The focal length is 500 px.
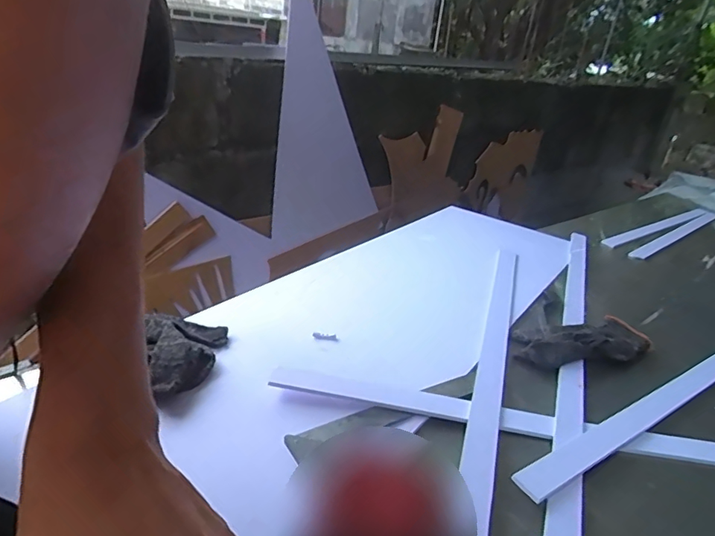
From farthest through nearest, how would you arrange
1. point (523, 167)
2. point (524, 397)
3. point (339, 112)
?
point (523, 167) > point (339, 112) > point (524, 397)

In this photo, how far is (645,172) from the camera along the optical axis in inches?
79.81

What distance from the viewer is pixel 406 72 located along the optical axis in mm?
1487

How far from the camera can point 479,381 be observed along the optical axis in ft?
1.651

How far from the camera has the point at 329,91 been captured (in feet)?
4.154

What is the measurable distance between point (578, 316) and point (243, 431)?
0.458 meters

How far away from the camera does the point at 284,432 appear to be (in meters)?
0.422

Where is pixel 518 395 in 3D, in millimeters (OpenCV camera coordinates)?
(182, 143, 550)

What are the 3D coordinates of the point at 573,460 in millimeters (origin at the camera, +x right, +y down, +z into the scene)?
(183, 163, 413)

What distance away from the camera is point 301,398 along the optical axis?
1.508 ft

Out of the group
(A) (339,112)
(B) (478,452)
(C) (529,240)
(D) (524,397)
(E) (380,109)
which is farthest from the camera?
(E) (380,109)

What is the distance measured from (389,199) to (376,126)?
221 mm

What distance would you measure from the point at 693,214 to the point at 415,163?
76.0 centimetres

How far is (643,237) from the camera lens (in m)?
1.041

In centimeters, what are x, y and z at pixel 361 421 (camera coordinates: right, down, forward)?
(0.4, 13.7, 44.5)

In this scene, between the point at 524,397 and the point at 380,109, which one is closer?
the point at 524,397

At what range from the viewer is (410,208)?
153.8cm

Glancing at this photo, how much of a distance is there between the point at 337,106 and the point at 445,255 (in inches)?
23.23

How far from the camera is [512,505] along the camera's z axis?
37.4 centimetres

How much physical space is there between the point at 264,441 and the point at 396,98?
1.249 metres

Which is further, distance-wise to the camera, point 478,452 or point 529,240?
point 529,240

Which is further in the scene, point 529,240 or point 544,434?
point 529,240

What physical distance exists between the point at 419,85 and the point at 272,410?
4.176ft
